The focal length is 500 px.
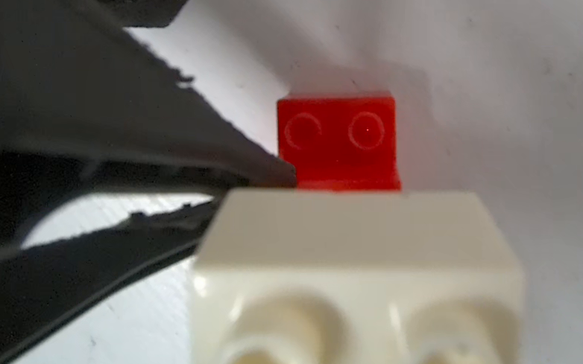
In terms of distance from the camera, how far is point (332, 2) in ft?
0.456

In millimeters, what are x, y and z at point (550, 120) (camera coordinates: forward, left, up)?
(140, -76, 17)

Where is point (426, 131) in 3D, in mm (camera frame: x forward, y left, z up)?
(145, -40, 14)

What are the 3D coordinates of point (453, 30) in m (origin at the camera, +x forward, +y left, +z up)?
(0.137, -0.047, 0.041)

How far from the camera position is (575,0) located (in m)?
0.131

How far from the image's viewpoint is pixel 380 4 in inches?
5.41

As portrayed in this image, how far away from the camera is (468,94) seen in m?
0.141

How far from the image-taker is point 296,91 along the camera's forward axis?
0.480ft

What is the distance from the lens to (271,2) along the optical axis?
0.463ft

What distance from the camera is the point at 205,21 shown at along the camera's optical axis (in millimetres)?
145

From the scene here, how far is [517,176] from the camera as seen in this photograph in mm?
145

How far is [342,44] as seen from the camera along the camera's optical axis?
142mm
